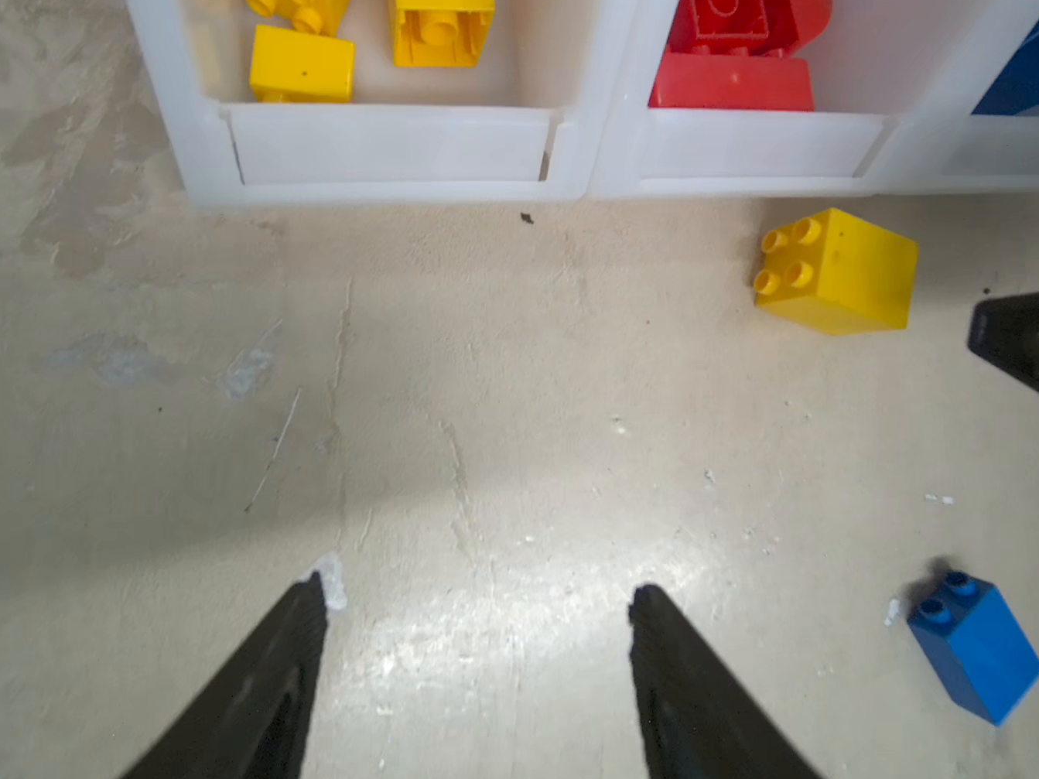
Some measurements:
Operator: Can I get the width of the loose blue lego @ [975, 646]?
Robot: 3.5 centimeters
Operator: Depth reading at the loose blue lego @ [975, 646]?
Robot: 19.6 centimeters
